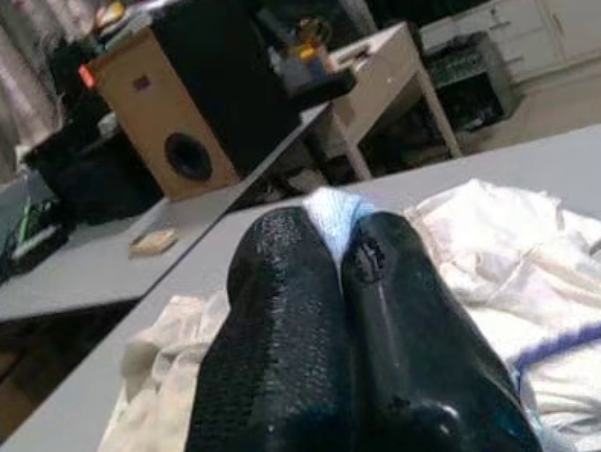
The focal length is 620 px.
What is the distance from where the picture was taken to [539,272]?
1.569 ft

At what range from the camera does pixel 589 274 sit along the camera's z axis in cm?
46.4

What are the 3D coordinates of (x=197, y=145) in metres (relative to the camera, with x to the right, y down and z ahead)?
(-0.200, -0.156, 1.187)

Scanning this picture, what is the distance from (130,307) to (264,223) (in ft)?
3.031

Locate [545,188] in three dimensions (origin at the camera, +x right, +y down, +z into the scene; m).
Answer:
(0.253, -0.039, 0.645)

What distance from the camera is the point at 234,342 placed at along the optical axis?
0.069 metres

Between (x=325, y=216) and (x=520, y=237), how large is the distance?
0.463 meters

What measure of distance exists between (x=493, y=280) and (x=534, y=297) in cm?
3.3

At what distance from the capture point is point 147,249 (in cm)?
108.0

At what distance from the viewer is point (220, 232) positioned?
0.998 metres

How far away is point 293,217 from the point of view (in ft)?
0.296

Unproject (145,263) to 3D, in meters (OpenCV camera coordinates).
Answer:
(-0.266, 0.063, 1.055)

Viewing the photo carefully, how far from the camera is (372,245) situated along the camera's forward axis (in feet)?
0.271

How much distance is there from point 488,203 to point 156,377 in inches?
13.18

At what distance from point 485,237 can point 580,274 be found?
0.089 meters

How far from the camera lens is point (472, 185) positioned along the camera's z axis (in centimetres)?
62.3

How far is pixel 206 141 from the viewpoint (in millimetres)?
1166

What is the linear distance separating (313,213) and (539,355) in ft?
1.216
